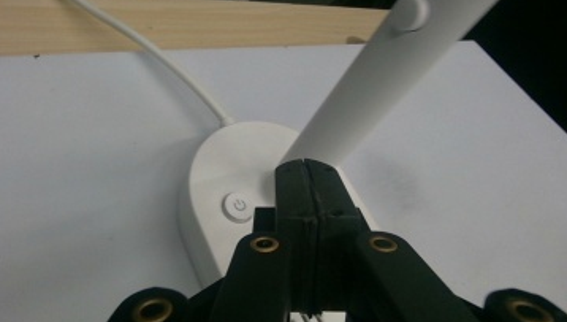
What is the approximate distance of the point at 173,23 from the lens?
0.308 m

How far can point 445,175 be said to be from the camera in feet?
1.028

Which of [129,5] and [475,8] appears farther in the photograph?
[129,5]

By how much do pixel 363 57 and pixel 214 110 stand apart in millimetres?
123

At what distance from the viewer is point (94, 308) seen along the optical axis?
144mm

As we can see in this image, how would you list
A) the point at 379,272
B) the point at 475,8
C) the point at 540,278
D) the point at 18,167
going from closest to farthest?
the point at 379,272 → the point at 475,8 → the point at 18,167 → the point at 540,278

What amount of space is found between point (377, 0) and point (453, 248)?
1.284 m

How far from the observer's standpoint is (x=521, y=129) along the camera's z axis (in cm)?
43.6

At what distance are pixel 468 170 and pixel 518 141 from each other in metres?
0.133

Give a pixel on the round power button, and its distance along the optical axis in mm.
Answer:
[238,207], 164 mm

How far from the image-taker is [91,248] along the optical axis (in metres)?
0.157

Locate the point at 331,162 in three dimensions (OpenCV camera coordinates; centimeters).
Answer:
(1.9, 0.1, 14.0)

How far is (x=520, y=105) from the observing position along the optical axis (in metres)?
0.478

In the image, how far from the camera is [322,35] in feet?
1.335

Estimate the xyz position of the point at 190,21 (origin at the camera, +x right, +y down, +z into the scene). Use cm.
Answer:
(-8.7, -13.0, 32.0)

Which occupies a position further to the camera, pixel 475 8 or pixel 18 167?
pixel 18 167

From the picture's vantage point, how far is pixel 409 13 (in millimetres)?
97

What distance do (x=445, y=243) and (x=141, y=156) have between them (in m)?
0.225
